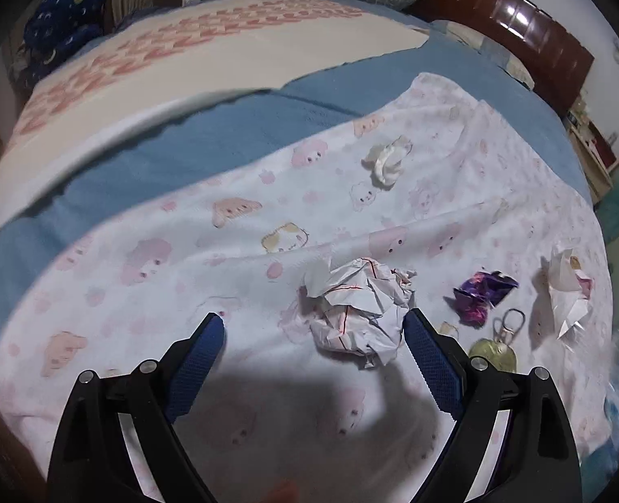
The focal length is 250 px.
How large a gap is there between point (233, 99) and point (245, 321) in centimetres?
22.8

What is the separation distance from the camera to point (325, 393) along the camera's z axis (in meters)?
0.110

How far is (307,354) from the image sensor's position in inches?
4.80

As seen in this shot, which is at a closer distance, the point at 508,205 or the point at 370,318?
the point at 370,318

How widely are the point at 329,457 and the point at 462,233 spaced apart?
179 millimetres

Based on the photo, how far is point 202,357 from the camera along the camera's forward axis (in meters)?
0.089

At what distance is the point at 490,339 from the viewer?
142 mm

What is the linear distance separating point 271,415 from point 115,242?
5.17 inches

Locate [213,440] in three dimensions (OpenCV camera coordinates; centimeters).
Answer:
(-4.5, 8.8, 8.5)

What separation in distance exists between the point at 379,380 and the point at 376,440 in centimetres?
3.5

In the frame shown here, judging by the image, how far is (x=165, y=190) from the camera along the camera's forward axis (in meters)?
0.157

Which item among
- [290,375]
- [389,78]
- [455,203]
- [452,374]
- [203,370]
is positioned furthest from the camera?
[389,78]

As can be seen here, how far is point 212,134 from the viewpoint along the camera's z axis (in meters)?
0.193

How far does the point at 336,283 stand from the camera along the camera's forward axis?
0.370 ft

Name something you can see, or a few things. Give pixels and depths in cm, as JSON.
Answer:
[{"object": "crumpled white paper ball", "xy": [359, 311], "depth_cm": 10.7}]

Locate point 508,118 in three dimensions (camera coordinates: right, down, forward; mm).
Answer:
(433, -292, 353)

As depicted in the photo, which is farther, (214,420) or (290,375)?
(290,375)

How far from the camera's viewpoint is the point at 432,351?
0.082 meters
